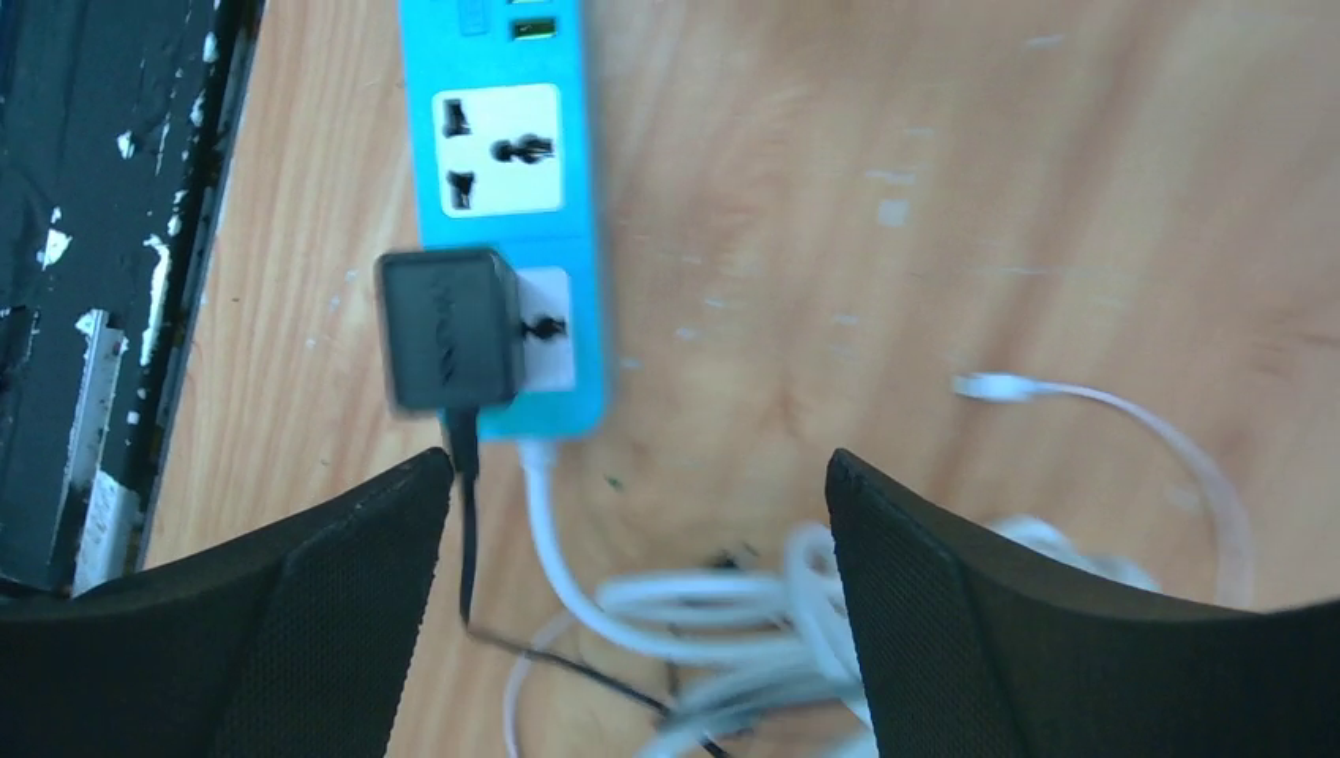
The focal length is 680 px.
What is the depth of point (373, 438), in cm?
24.0
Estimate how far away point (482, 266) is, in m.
0.14
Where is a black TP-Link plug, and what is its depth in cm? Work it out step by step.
Position in the image: (454, 332)
Endpoints: (447, 249), (457, 410)
Size in the image = √((457 − 447)² + (410 − 249)²) = 161 px
Actual size ≈ 3.4 cm
Depth = focal length × actual size ÷ size in the image = 680 × 3.4 ÷ 161 = 14.4 cm
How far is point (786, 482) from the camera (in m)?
0.24
